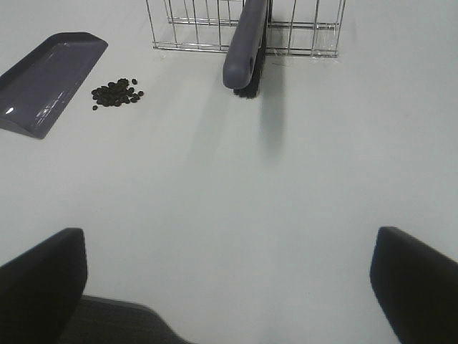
Query: How much lateral travel brings the tool tip in line with the beans at pixel (117,92)? Reply in plain English.
Result: For the fingers to line up with the beans at pixel (117,92), the hand should shift 15.3 cm left.
Query: Estimate how far from the lens the beans at pixel (117,92) is. Reply in plain English.
Result: Along the camera's viewing axis, the beans at pixel (117,92) is 51.8 cm out.
